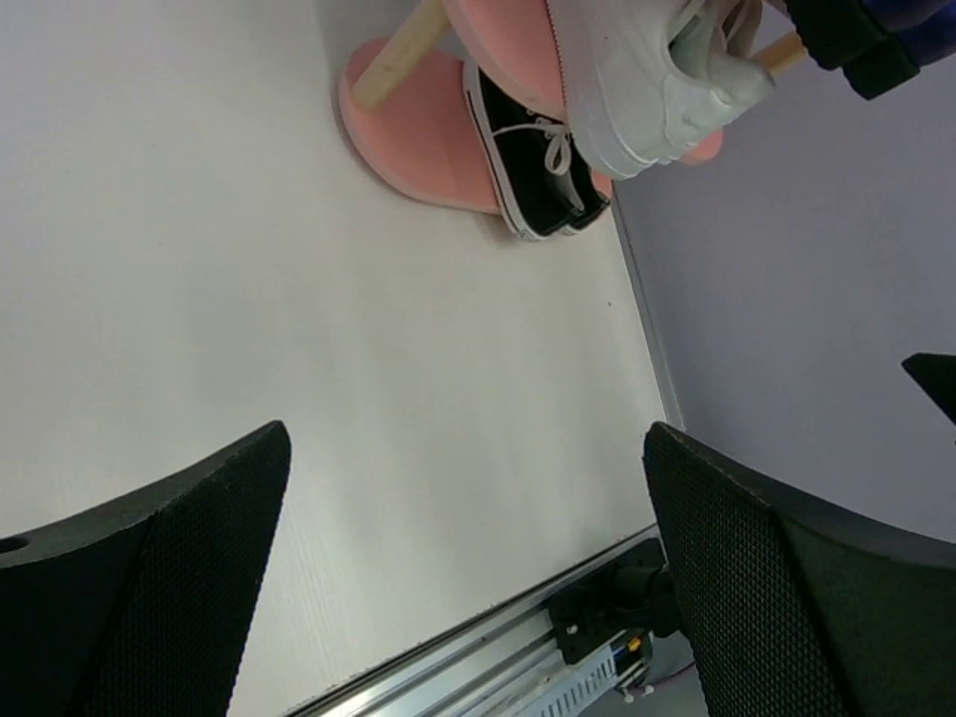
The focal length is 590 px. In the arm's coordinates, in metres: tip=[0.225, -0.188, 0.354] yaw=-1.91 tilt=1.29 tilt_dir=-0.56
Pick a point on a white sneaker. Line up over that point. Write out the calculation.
White sneaker: pixel (659, 73)
Going straight down, the gripper lands at: (168, 515)
Gap right in the picture ≈ 0.216 m
Gap up in the picture ≈ 0.301 m
Picture right, in the arm's axes = (cos(yaw), sin(yaw)) = (cos(-1.91), sin(-1.91)) = (-0.333, -0.943)
Picture up, in the arm's axes = (-sin(yaw), cos(yaw)) = (0.943, -0.333)
Move = gap right × picture right + gap up × picture up = 0.216 × (-0.333, -0.943) + 0.301 × (0.943, -0.333) = (0.212, -0.304) m
New position = tip + move = (0.225, -0.188) + (0.212, -0.304) = (0.437, -0.492) m
Length of the move = √(0.212² + (-0.304)²) = 0.371 m
Lined up to begin with (within 0.02 m)? 0.371 ≥ 0.02, so no
